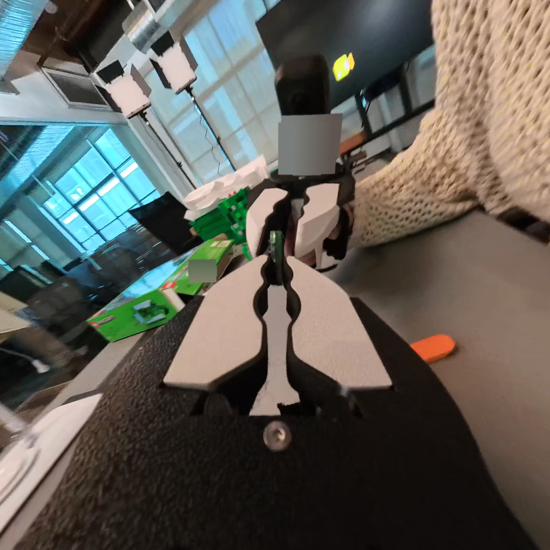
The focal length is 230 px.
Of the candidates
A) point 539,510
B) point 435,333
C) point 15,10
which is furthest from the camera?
point 15,10

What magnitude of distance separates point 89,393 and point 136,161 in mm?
4644

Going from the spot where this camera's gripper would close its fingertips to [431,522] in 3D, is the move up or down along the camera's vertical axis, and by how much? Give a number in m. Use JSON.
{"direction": "down", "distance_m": 0.051}

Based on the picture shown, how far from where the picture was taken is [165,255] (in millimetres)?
3812

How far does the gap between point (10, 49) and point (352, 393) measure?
12.227 ft

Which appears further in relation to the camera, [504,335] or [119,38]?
[119,38]

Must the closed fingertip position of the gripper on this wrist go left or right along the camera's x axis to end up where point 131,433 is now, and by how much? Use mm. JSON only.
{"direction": "left", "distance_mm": 33}

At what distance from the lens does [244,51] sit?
10.897 feet

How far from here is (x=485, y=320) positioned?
16.5cm

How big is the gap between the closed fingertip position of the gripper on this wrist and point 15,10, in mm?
3356

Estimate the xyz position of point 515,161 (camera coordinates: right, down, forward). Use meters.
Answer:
(0.181, -0.085, 0.174)

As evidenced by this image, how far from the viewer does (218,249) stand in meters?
0.550

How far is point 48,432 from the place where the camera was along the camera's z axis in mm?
347

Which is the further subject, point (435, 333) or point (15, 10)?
point (15, 10)

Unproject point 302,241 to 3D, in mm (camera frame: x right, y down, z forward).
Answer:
(18, -22, 149)

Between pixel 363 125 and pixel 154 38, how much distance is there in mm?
2794

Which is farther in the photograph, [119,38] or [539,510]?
[119,38]

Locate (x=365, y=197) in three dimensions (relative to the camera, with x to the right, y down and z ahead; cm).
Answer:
(11.3, -9.7, 28.7)

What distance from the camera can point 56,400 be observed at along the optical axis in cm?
44.4

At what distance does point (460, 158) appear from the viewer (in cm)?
24.7

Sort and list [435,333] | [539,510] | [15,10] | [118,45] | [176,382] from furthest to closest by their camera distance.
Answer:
[118,45] > [15,10] > [435,333] > [539,510] > [176,382]

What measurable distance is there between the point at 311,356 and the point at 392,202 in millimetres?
273

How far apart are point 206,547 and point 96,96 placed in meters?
4.867

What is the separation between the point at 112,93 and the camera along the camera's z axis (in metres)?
1.628

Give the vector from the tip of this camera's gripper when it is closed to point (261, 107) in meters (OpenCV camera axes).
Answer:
(-0.219, -2.637, 3.497)

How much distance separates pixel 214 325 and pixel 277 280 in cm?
5.8

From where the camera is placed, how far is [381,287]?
0.810ft
